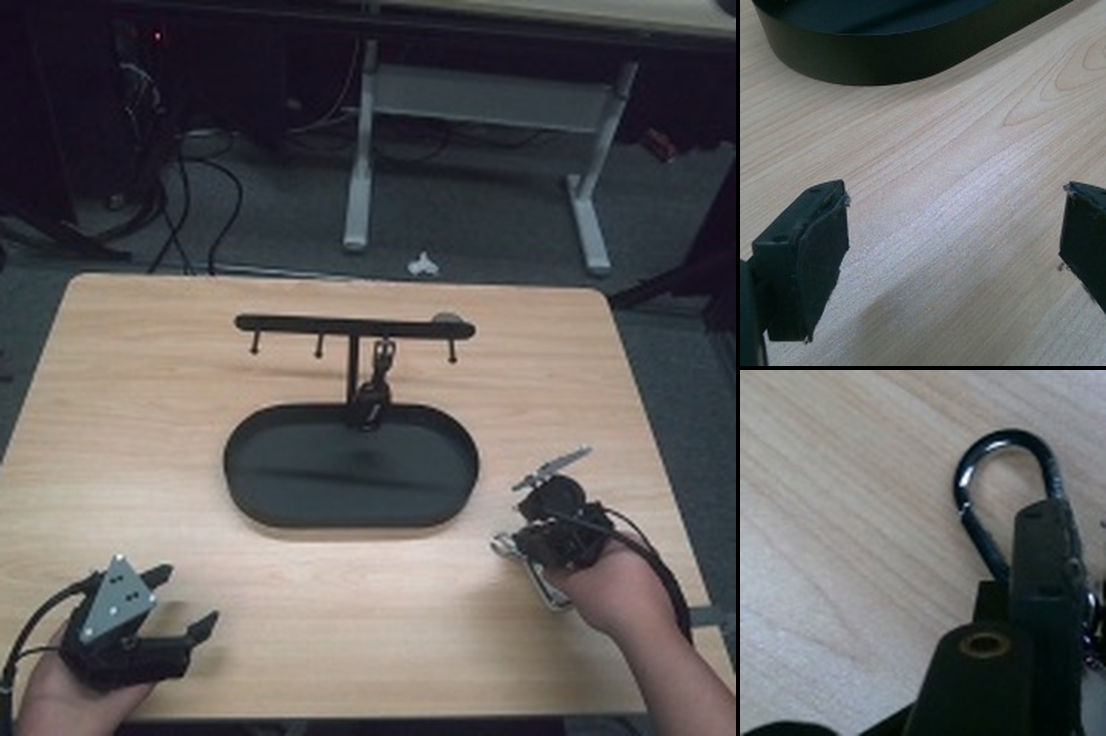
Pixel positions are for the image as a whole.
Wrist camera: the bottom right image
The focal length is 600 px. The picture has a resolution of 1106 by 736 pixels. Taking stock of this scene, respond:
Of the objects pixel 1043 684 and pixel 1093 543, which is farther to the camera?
pixel 1093 543

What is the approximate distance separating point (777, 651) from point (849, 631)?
0.58 inches

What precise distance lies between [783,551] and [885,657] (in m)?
0.029

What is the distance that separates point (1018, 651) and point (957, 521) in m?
0.056

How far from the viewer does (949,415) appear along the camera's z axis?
0.407ft

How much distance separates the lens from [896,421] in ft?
0.412

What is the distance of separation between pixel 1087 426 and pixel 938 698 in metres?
0.076

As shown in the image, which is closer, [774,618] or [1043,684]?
[1043,684]

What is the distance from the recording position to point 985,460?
0.123m

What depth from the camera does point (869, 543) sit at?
126 mm

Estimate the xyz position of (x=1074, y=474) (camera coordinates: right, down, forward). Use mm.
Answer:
(31, -16, 120)

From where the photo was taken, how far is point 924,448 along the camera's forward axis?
0.409 ft

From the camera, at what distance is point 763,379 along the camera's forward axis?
13.0cm

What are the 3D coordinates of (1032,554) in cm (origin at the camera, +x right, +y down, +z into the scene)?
(1.6, 0.0, 8.5)

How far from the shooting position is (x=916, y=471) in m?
0.125

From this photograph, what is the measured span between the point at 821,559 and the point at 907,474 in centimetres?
2.4

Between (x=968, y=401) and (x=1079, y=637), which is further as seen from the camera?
(x=968, y=401)

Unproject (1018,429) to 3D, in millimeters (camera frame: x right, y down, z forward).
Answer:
(20, -25, 122)

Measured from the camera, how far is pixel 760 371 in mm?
130

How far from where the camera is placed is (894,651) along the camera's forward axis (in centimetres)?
12.5
